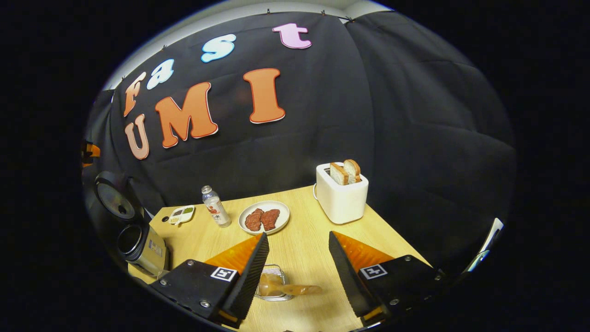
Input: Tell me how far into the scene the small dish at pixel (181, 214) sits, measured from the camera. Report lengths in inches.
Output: 21.8 inches
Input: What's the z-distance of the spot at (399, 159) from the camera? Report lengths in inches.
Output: 23.7 inches
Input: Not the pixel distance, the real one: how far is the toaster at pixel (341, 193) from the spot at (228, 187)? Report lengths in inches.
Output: 22.3 inches
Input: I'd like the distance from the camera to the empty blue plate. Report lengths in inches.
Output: There isn't an empty blue plate in this view.
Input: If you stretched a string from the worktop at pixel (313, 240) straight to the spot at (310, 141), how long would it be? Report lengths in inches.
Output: 19.1 inches
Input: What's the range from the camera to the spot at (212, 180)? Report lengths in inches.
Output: 26.3 inches
